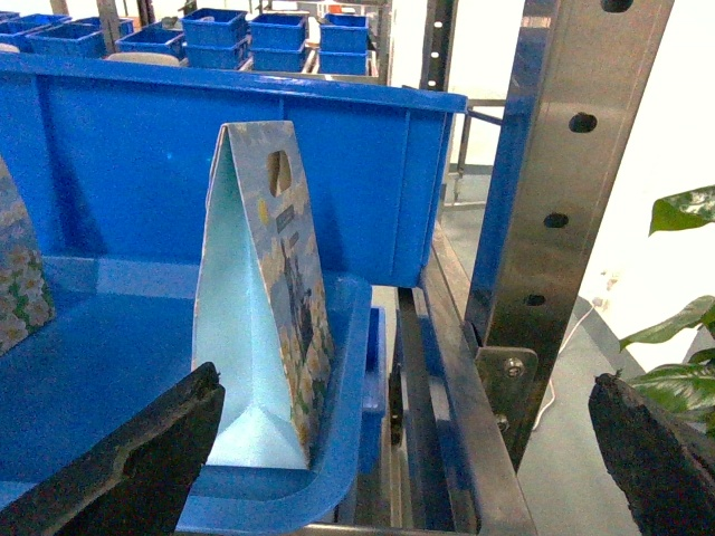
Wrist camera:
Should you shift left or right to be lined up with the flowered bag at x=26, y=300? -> Pretty sure it's left.
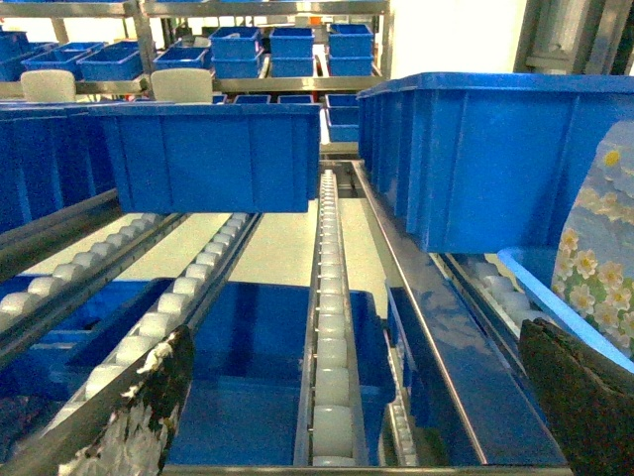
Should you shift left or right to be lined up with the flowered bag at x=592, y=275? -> Pretty sure it's right.
